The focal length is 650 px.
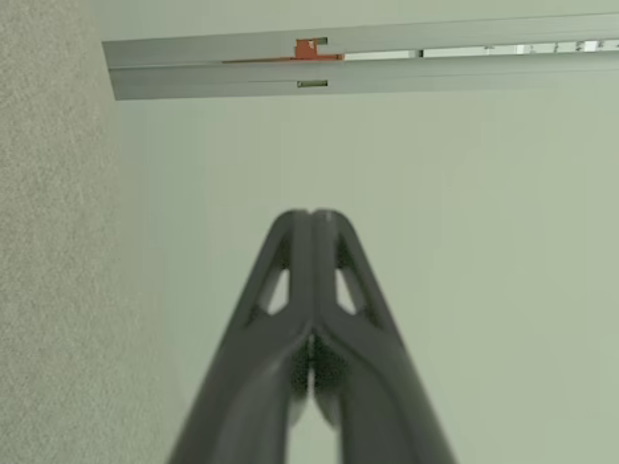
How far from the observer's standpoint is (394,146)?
2.264 ft

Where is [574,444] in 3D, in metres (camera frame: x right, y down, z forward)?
(0.340, 0.271, 0.847)

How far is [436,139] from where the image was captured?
68.4 centimetres

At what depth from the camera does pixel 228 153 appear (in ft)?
2.362

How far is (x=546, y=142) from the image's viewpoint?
2.186 feet

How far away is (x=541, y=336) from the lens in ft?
2.554

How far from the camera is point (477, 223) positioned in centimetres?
70.9

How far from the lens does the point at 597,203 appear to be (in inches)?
27.14

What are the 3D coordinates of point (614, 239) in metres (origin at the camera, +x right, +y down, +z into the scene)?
(0.333, 0.007, 0.713)

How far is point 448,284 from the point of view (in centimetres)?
75.7

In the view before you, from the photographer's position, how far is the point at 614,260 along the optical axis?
28.50 inches
